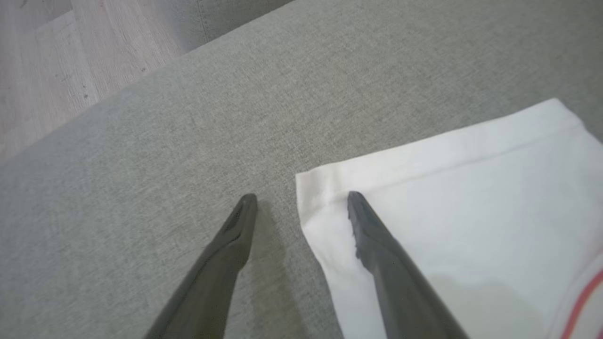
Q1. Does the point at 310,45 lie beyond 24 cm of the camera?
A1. nope

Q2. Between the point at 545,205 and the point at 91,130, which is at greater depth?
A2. point at 91,130

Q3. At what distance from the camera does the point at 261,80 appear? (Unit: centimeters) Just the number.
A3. 12.5

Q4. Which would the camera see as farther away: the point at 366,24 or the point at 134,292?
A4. point at 366,24

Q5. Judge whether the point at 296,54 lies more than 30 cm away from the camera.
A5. nope

